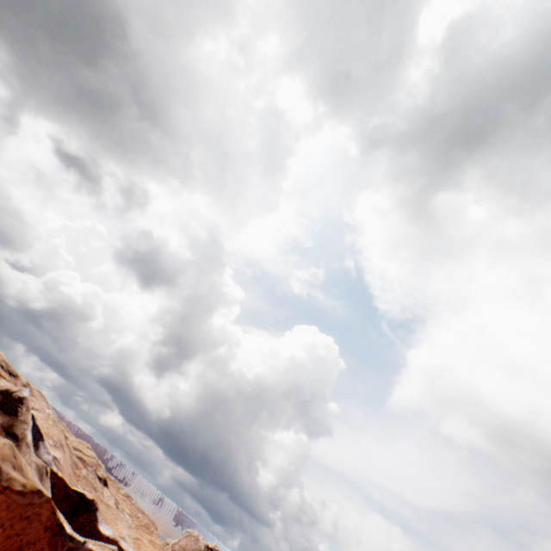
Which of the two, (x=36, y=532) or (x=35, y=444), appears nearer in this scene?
(x=36, y=532)

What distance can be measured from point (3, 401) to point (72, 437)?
2540 cm

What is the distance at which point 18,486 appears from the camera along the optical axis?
8.30 m

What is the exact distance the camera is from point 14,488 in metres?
8.20

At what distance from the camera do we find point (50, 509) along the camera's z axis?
917cm

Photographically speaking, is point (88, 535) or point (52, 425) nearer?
point (88, 535)

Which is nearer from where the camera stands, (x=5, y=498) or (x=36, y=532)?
(x=5, y=498)

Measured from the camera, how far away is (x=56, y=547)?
32.1 feet

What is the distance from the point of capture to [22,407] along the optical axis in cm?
2106

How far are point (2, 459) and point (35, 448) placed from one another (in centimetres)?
2493

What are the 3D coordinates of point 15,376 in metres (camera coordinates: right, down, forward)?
(-44.22, 17.18, 46.78)

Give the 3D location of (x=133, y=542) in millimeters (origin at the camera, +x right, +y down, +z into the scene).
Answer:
(-14142, 26532, 27344)

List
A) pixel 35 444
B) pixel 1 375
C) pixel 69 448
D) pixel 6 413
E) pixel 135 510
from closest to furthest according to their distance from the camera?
pixel 6 413
pixel 35 444
pixel 69 448
pixel 1 375
pixel 135 510

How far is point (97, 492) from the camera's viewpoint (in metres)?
33.7

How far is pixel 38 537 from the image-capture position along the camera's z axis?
353 inches

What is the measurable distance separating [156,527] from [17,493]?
63613mm

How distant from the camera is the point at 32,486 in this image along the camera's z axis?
8.68 m

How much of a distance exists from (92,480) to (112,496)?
16.0 feet

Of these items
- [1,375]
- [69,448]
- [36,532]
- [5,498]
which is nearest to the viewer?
[5,498]

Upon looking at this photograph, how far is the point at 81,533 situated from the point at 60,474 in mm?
5196

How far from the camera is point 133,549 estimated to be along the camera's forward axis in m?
25.9

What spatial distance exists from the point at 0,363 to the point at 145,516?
1530 inches

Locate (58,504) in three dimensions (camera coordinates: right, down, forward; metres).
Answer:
(-19.34, 20.42, 24.61)
